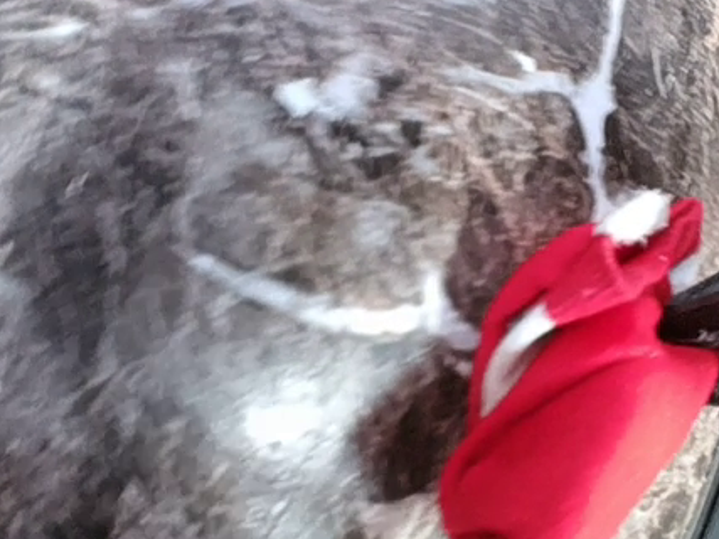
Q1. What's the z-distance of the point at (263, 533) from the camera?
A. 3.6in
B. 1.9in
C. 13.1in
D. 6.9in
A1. A. 3.6in

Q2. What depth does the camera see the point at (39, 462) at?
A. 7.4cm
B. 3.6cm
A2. A. 7.4cm

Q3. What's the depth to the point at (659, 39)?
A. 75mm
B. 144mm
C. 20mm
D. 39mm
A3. B. 144mm

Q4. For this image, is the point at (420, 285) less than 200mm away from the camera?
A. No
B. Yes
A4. B. Yes

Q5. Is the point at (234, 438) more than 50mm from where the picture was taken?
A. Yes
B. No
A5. A. Yes

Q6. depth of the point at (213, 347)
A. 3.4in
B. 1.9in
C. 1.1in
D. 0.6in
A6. A. 3.4in

